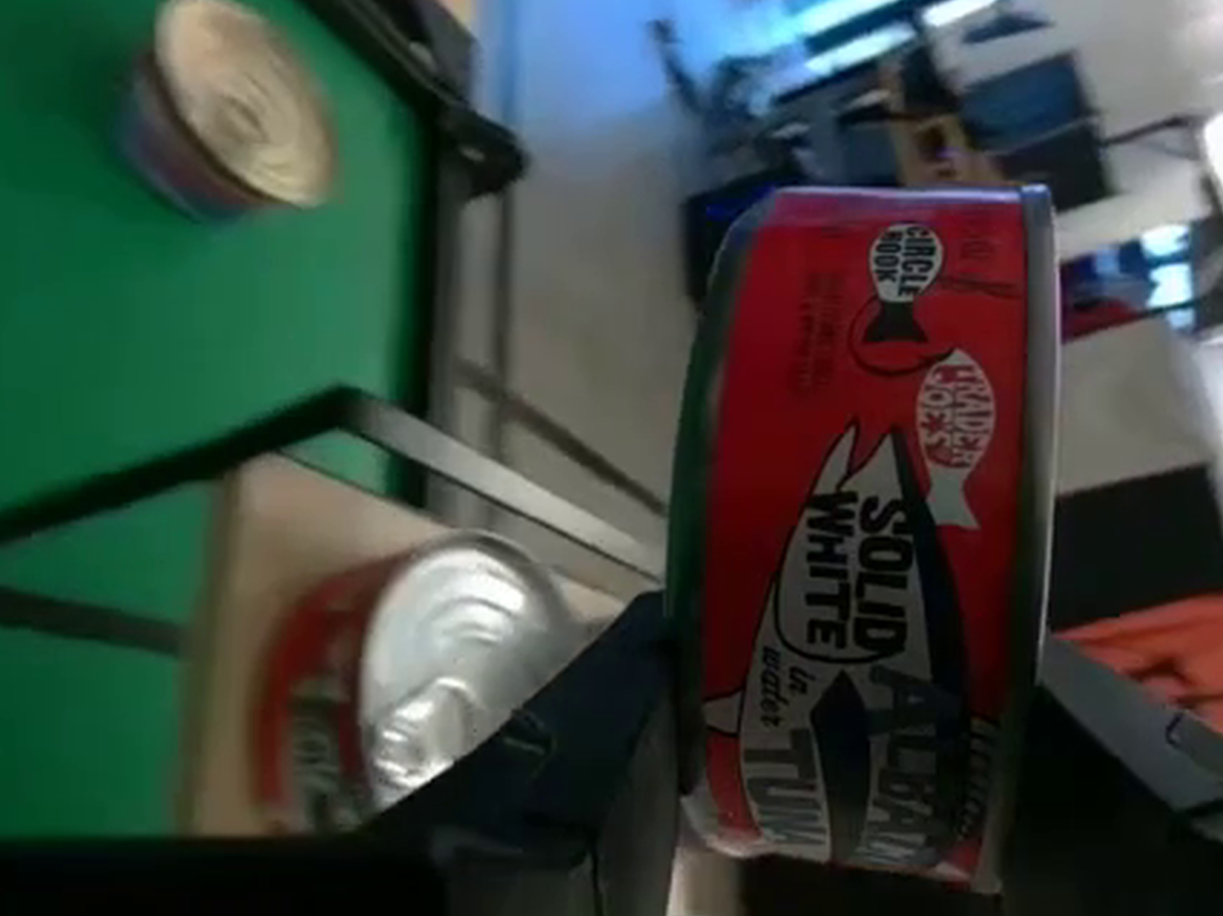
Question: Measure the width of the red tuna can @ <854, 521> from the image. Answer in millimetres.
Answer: 33 mm

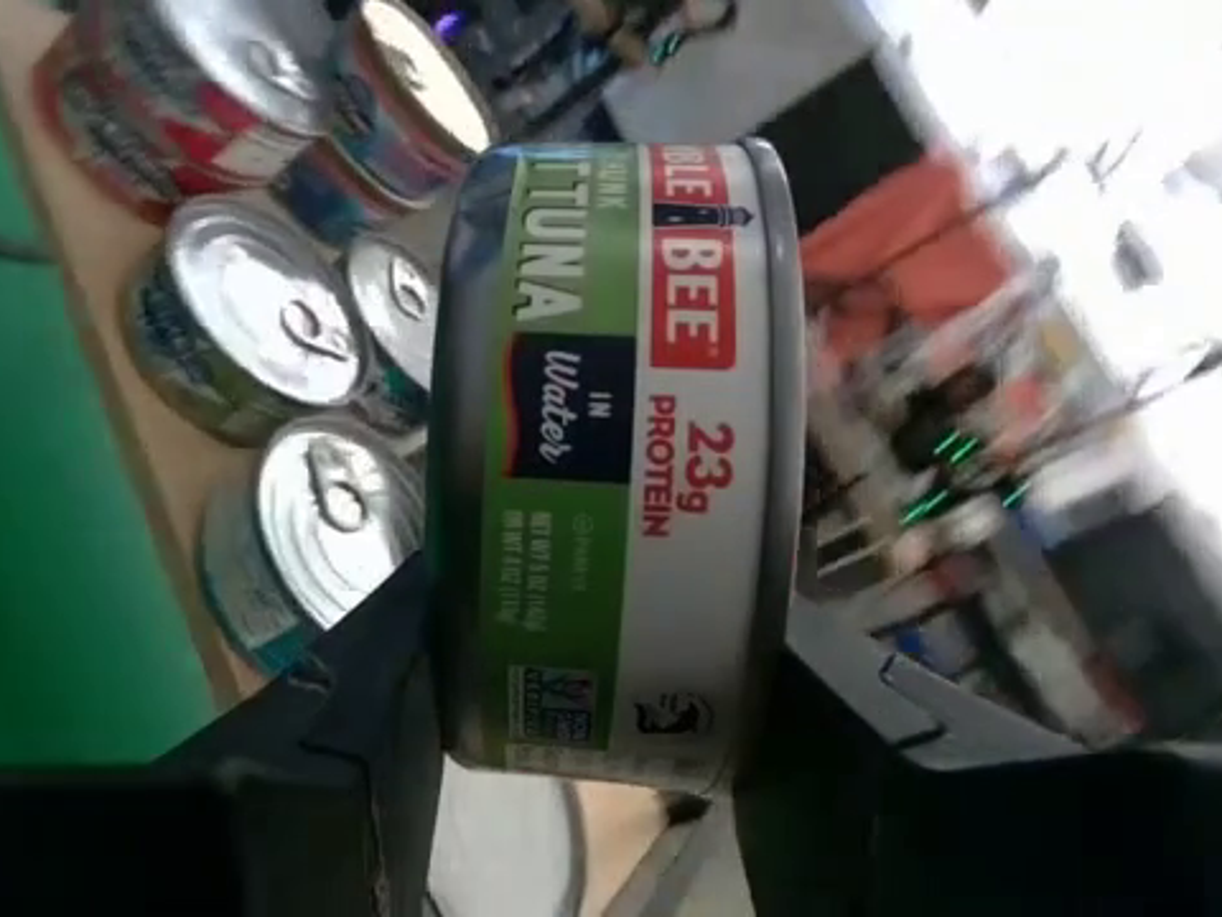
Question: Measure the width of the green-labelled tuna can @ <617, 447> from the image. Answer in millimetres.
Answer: 35 mm

